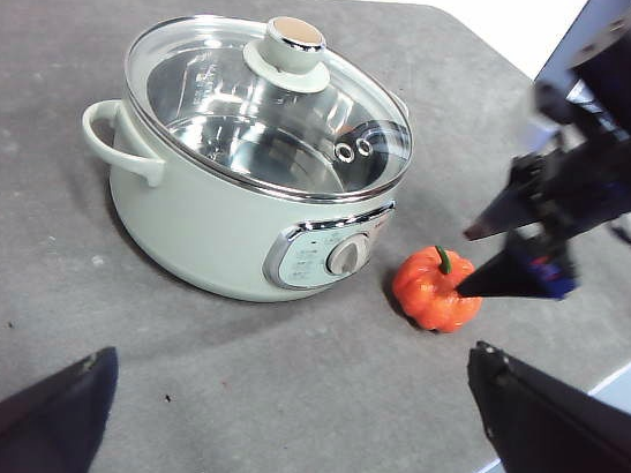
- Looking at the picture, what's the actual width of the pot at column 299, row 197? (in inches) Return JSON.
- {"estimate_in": 9.1}
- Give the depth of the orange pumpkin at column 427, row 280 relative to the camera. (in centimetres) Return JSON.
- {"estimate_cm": 47.1}
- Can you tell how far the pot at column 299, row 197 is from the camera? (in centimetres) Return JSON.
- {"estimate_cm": 35.2}
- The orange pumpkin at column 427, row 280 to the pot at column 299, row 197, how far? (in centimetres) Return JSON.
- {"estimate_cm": 17.8}
